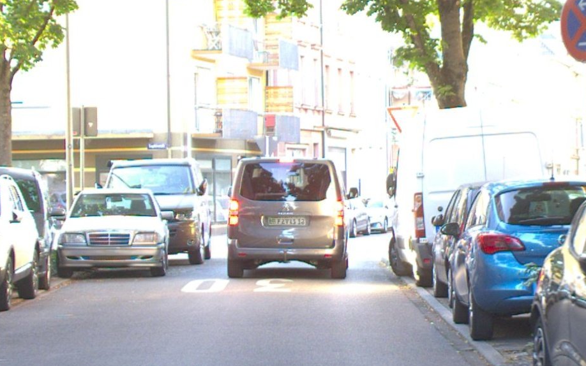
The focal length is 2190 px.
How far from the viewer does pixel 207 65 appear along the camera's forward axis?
72.0 meters

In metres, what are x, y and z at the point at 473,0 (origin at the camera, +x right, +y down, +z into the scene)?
(3.00, -3.01, 36.33)

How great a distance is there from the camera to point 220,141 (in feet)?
242

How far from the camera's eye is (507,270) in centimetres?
1965

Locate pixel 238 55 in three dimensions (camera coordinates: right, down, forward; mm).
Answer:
(-1814, -4207, 72601)

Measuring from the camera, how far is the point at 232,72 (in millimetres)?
75736

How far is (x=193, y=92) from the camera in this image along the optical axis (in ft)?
235

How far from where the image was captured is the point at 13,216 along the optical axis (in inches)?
1112

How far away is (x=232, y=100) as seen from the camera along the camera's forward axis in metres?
75.7

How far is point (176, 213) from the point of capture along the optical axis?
36.2m

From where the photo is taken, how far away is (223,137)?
72.7 m

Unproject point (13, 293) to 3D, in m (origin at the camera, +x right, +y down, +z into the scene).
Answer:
(-3.36, 1.32, 26.32)
